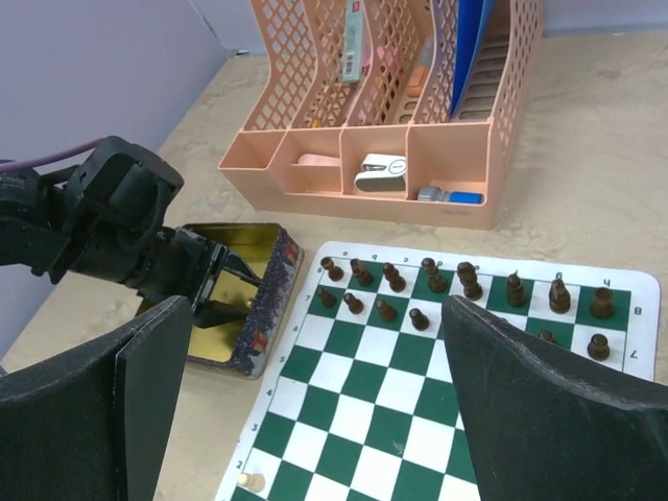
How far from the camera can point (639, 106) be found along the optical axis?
0.472 metres

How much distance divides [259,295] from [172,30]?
0.652m

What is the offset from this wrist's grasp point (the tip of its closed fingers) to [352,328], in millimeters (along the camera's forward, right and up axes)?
(319, 25, -63)

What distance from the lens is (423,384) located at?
40.7 centimetres

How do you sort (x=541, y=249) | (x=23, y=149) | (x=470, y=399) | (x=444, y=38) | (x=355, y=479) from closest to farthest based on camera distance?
(x=470, y=399), (x=355, y=479), (x=541, y=249), (x=444, y=38), (x=23, y=149)

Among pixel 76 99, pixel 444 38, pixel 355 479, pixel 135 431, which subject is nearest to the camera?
pixel 135 431

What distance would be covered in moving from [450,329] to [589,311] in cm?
30.2

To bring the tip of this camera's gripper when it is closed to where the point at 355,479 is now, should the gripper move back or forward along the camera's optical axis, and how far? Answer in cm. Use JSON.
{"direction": "forward", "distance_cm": 23.7}

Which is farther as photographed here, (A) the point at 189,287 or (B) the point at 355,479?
(A) the point at 189,287

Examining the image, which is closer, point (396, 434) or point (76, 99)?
point (396, 434)

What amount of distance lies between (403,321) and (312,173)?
8.45 inches

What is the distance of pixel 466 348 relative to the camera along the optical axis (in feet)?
0.413

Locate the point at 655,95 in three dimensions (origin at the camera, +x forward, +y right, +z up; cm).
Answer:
(47.3, 33.0, 15.9)

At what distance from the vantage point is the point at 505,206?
1.553 feet

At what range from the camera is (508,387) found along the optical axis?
3.84 inches

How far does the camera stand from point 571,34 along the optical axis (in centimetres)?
57.1

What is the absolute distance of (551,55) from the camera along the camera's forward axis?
22.09 inches

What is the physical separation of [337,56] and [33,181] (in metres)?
0.439

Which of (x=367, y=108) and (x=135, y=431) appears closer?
(x=135, y=431)

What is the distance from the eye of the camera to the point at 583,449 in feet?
0.231

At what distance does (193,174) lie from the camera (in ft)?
2.464

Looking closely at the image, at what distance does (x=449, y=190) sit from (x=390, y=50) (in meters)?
0.225

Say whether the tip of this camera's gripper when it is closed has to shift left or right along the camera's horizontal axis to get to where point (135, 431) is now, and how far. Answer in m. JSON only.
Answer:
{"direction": "left", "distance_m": 0.040}

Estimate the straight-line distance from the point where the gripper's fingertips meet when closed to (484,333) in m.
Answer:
0.057

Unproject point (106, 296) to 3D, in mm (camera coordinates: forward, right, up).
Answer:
(670, -343, -70)

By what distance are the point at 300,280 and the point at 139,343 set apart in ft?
1.400

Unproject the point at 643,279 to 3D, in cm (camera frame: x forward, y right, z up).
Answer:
(38.0, 25.7, -2.4)
